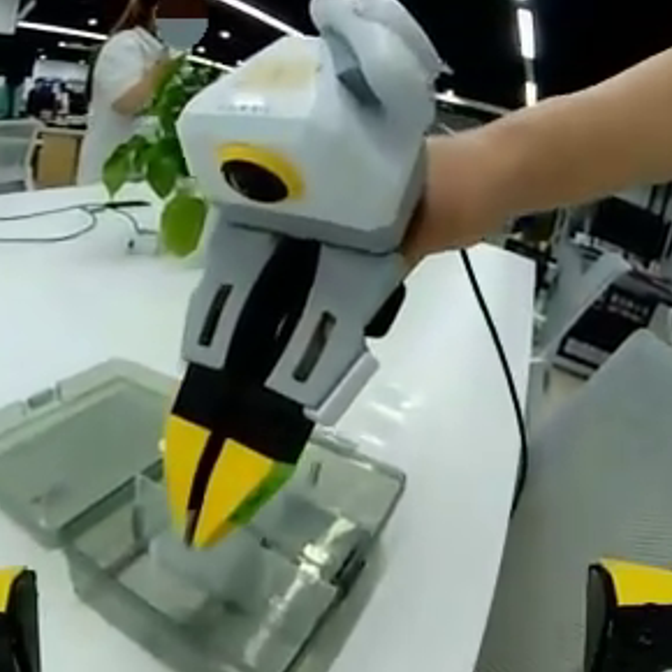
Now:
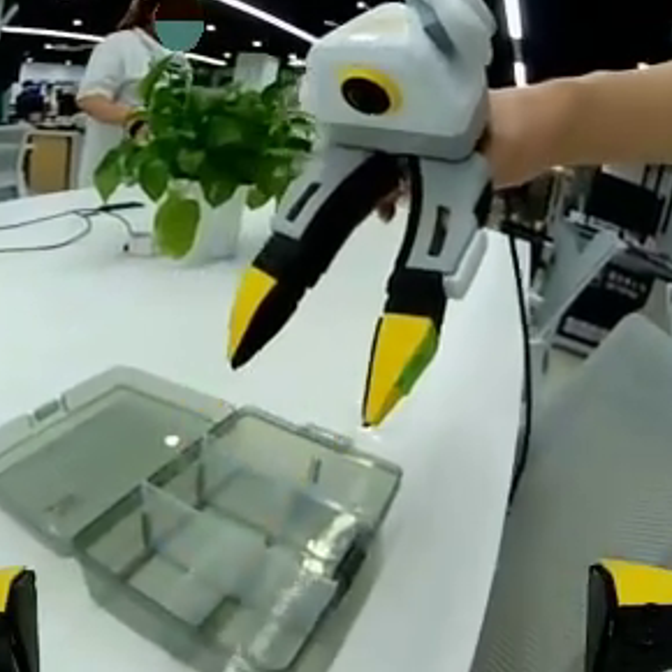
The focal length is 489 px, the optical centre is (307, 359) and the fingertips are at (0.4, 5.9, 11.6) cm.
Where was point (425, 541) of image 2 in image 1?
[426, 549]
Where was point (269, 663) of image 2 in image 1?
[262, 671]
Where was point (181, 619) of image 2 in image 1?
[170, 619]
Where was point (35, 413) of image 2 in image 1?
[29, 401]
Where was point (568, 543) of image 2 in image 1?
[571, 559]
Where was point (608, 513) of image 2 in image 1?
[612, 527]
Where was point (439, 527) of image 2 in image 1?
[440, 535]
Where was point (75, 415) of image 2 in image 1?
[70, 406]
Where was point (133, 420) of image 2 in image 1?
[129, 413]
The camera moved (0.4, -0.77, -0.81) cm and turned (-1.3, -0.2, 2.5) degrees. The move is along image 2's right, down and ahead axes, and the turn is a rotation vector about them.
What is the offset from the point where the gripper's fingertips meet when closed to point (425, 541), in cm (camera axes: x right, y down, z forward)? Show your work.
In image 1: (426, 549)
Lens distortion: large, but it has little effect on this depth
Corrected for the turn = (426, 549) rotated by (1.3, 0.2, -2.5) degrees = (435, 531)
Shift in x = 435 - 425 = 10 px
Pixels from centre = 435 - 307 = 128 px
Depth = (focal length * move right - pixels from centre * move ahead) / shift = (489 * 0.4 - 128 * (-0.81)) / 10 = (195.6 - (-103.68)) / 10 = 299.28 / 10 = 29.9 cm
Right of the camera ≈ 7.8 cm
Down from the camera ≈ 12.0 cm
From the fingertips = (right, down, depth) - fingertips = (7.8, 12.0, 29.9) - (0.4, 5.9, 11.6) = (7.4, 6.1, 18.3) cm
Would closing now pinch that exact spot? no
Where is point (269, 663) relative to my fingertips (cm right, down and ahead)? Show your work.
In image 1: (262, 671)
Lens distortion: too large to triangulate
Depth ≈ 16.1 cm
Right of the camera ≈ -1.4 cm
Down from the camera ≈ 11.7 cm
From the fingertips = (right, down, depth) - fingertips = (-1.4, 11.7, 16.1) - (0.4, 5.9, 11.6) = (-1.8, 5.8, 4.5) cm
Would closing now pinch that exact spot? no
